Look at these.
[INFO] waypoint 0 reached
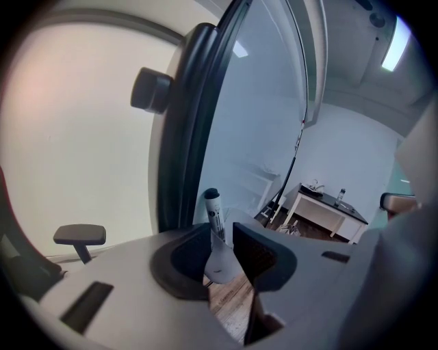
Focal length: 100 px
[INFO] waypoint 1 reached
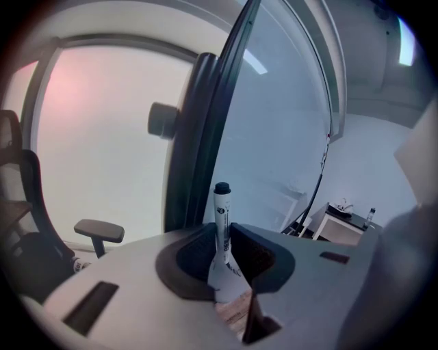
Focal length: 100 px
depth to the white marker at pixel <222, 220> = 3.9 inches
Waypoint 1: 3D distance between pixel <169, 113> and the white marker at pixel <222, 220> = 4.1 inches
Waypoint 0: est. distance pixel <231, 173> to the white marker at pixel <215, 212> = 2.1 inches
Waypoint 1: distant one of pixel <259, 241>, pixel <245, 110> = Pixel <245, 110>
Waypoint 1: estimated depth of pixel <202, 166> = 3.2 inches
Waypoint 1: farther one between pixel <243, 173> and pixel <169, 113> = Pixel <243, 173>
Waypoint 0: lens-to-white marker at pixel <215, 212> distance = 4.3 inches
